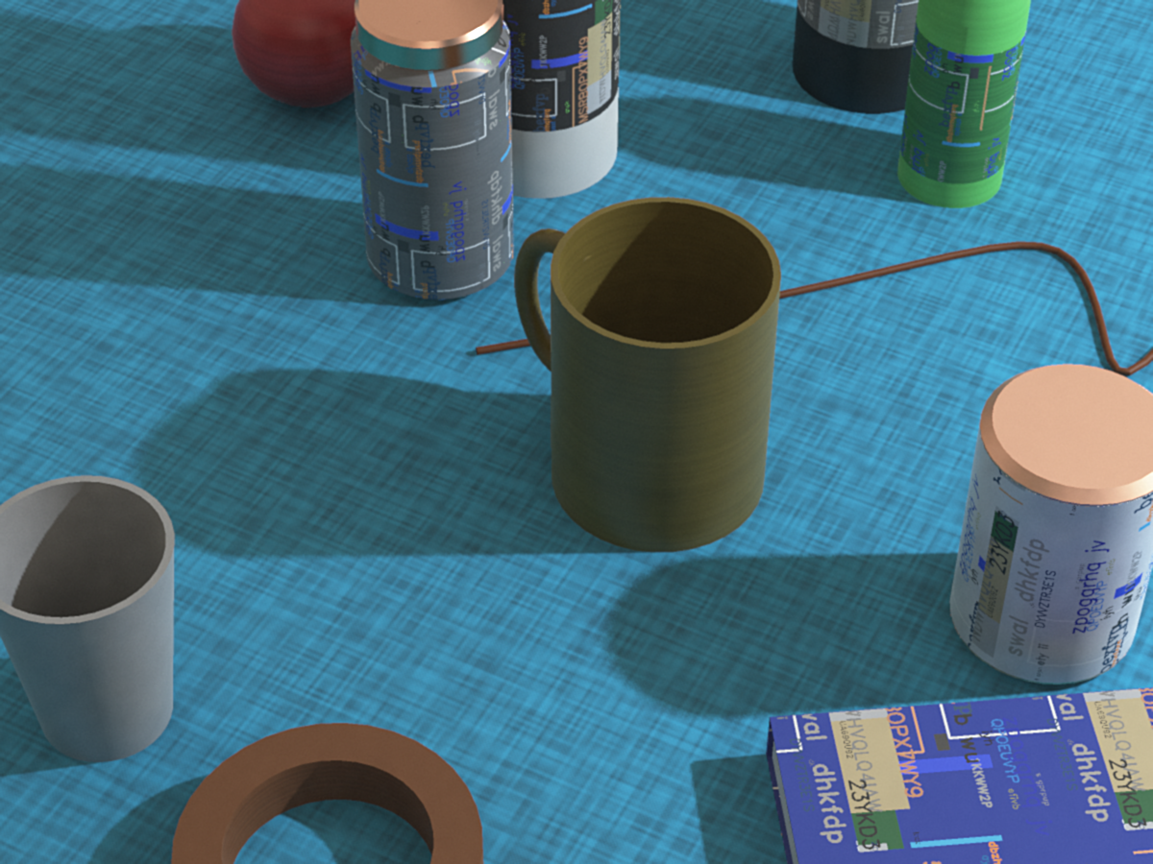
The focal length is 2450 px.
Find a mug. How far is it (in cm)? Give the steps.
Location: (651, 405)
Edge pixels: (631, 199), (700, 546)
Size in pixels = √((700 - 631)² + (546 - 199)²) = 354 px
Real size ≈ 14.5 cm
Distance = focal length · real size / size in pixels = 2450 · 14.5 / 354 = 100.4 cm
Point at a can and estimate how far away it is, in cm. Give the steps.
Location: (1057, 524)
Edge pixels: (1034, 682), (1087, 366)
Size in pixels = √((1087 - 1034)² + (682 - 366)²) = 320 px
Real size ≈ 12.6 cm
Distance = focal length · real size / size in pixels = 2450 · 12.6 / 320 = 96.5 cm
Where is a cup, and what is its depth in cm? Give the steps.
Location: (83, 569)
Edge pixels: (86, 476), (86, 760)
Size in pixels = 760 - 476 = 284 px
Real size ≈ 11.0 cm
Distance = focal length · real size / size in pixels = 2450 · 11.0 / 284 = 94.9 cm
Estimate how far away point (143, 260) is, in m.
1.142
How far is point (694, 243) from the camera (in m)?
1.006
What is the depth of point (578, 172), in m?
1.171
